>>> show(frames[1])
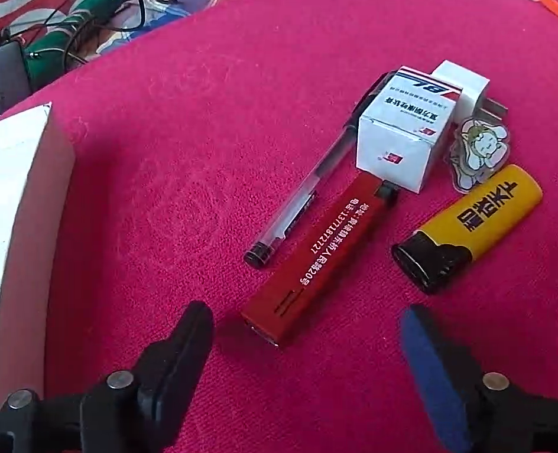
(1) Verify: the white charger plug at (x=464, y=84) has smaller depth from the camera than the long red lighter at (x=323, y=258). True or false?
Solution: False.
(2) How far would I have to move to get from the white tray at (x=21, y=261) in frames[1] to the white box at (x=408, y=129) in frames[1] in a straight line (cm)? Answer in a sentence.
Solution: A string stretched from the white tray at (x=21, y=261) in frames[1] to the white box at (x=408, y=129) in frames[1] would measure 16 cm.
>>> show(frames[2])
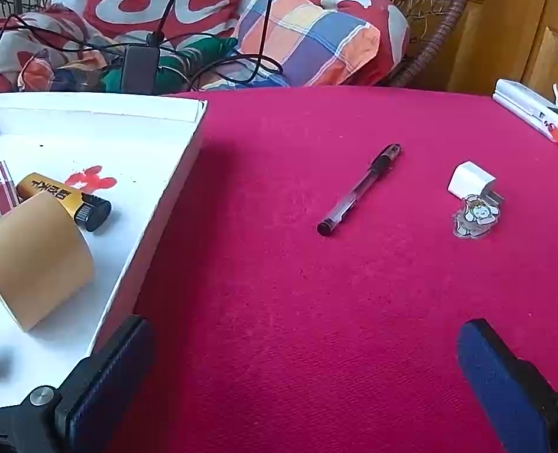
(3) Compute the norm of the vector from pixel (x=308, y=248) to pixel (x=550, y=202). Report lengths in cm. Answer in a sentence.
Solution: The distance from pixel (x=308, y=248) to pixel (x=550, y=202) is 25 cm.
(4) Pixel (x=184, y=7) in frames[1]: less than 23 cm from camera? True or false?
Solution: False.
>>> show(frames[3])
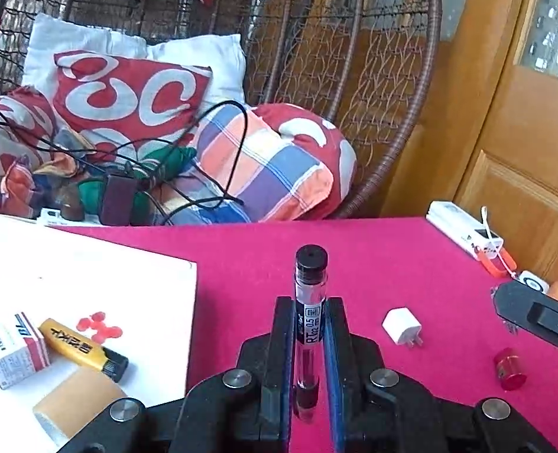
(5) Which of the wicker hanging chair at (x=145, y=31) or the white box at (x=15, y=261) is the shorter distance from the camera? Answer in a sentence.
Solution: From the camera's viewpoint, the closer of the wicker hanging chair at (x=145, y=31) and the white box at (x=15, y=261) is the white box.
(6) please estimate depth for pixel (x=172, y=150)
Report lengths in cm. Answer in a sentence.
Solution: The camera is separated from pixel (x=172, y=150) by 67 cm.
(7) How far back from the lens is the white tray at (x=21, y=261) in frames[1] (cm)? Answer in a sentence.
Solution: From where the picture was taken, the white tray at (x=21, y=261) in frames[1] is about 12 cm away.
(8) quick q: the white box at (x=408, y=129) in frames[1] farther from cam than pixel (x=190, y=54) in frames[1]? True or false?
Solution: False.
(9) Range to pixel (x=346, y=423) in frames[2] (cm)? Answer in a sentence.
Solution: The range from the camera to pixel (x=346, y=423) in frames[2] is 13 cm.
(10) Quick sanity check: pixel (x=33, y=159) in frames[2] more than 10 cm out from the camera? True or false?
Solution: True.
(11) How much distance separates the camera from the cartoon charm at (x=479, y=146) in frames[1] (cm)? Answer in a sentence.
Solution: As far as I can tell, the cartoon charm at (x=479, y=146) in frames[1] is 14 cm from the camera.
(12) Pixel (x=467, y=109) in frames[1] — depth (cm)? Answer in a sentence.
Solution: Pixel (x=467, y=109) in frames[1] lies at roughly 16 cm from the camera.
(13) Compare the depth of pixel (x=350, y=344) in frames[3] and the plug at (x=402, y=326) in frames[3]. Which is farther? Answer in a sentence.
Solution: Depth comparison of pixel (x=350, y=344) in frames[3] and the plug at (x=402, y=326) in frames[3]: the farther is the plug at (x=402, y=326) in frames[3].
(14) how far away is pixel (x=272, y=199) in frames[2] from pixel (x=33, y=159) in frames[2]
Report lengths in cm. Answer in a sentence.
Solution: The distance from pixel (x=33, y=159) in frames[2] to pixel (x=272, y=199) in frames[2] is 20 cm.
